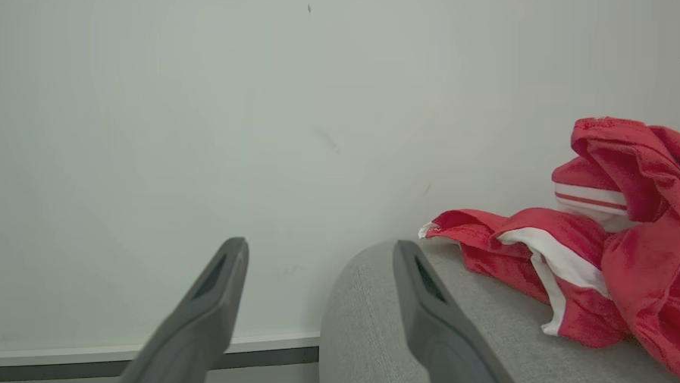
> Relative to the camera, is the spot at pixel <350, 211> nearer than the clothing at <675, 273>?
No
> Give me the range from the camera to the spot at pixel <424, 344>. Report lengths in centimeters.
8 centimeters
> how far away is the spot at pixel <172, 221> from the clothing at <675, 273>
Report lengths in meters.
0.57 meters
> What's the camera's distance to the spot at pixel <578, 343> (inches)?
11 inches
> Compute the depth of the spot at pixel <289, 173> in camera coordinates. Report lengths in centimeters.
55 centimeters
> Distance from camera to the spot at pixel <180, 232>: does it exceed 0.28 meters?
Yes
